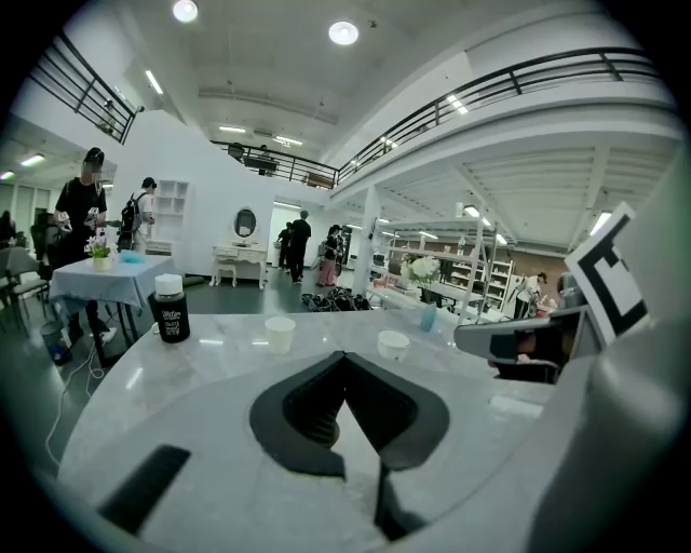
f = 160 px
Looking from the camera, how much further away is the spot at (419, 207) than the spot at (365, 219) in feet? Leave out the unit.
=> 3.7
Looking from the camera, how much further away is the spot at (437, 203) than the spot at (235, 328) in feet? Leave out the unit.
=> 11.1
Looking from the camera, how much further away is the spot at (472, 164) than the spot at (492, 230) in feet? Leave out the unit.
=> 0.9
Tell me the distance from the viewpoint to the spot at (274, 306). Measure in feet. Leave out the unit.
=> 7.9
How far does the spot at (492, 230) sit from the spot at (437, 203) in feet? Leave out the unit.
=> 8.4
